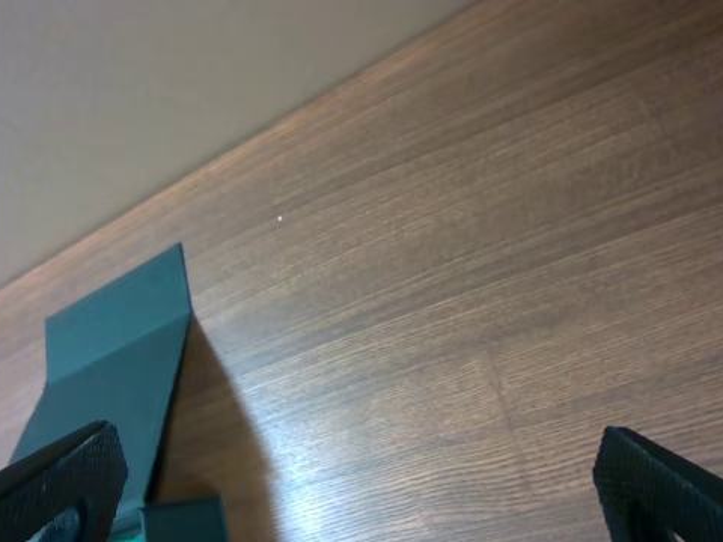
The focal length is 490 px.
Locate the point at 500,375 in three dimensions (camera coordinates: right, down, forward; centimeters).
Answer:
(9.5, 7.2, 33.4)

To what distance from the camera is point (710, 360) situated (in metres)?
0.288

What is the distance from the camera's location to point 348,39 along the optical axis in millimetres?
434

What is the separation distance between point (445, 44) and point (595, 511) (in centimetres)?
37.9

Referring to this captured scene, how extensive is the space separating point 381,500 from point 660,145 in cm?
31.4

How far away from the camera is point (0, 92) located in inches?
15.24

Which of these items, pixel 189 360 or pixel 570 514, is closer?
pixel 570 514

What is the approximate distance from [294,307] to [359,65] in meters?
0.236

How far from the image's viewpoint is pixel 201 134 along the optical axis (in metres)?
0.483

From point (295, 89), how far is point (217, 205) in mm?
137

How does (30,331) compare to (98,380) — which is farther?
(30,331)

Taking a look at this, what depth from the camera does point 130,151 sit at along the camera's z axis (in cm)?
47.8

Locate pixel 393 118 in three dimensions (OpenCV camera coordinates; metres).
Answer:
(0.029, -0.136, 0.433)

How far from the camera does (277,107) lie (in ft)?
1.576

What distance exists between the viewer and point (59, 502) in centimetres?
7.5

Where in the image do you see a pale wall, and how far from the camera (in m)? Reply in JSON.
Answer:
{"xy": [110, 91], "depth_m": 0.414}

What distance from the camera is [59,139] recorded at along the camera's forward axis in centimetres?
44.1

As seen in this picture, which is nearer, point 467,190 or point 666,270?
point 666,270
